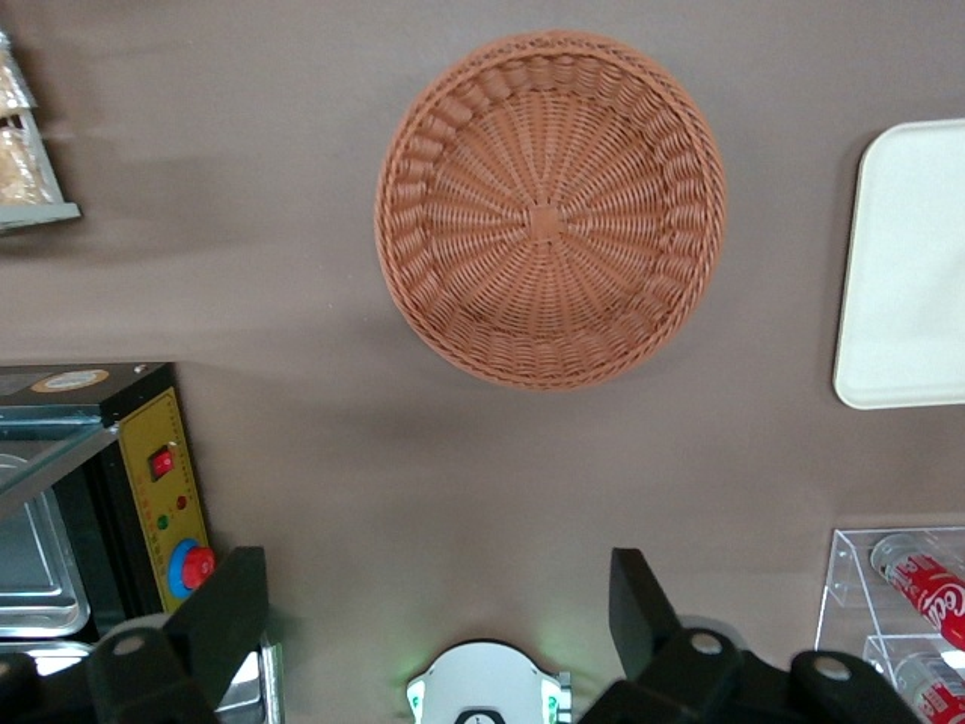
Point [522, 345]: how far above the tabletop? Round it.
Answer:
About 1 inch
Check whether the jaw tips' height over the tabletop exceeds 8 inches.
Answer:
Yes
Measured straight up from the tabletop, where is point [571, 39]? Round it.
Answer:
About 2 inches
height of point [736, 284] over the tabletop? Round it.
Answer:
About 0 inches
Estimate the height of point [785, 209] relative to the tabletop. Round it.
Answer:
About 0 inches
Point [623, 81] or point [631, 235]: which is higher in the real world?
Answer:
Point [623, 81]
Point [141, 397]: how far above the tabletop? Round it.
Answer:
About 2 inches
